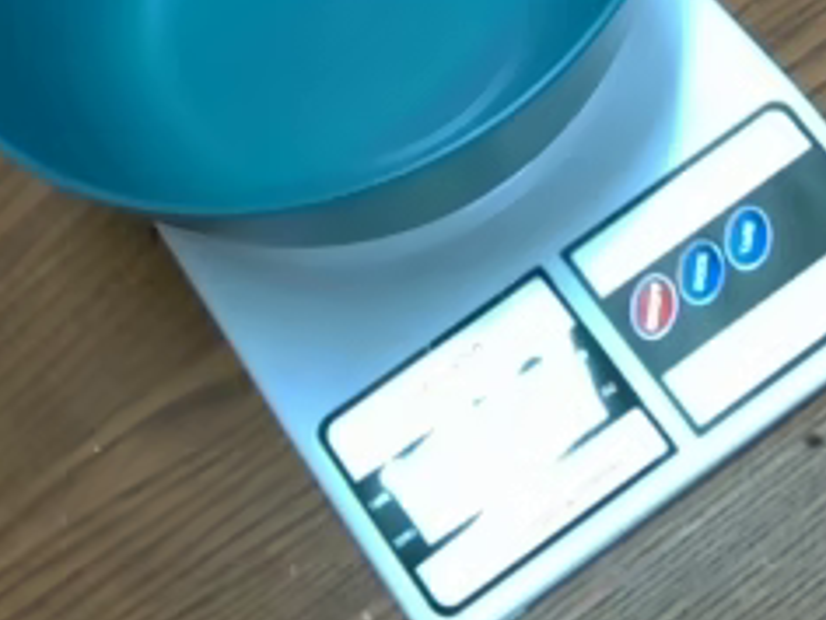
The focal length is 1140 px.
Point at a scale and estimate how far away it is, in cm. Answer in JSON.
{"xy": [519, 362], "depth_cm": 27.5}
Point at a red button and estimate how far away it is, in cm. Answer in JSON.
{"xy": [659, 295], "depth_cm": 27.6}
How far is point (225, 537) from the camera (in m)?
0.291
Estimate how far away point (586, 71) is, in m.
0.216
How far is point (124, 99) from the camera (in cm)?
28.1
